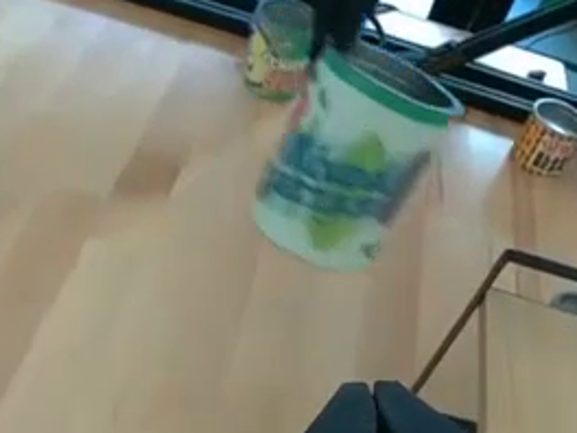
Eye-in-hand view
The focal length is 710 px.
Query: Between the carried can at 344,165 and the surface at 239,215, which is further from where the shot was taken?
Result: surface at 239,215
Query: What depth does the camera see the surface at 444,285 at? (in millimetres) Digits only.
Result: 637
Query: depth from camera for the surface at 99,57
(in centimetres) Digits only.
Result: 76.0
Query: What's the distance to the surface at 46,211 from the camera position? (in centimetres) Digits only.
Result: 59.3
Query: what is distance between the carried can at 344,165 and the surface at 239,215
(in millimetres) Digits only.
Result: 350
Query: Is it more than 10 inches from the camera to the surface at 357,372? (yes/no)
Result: Yes
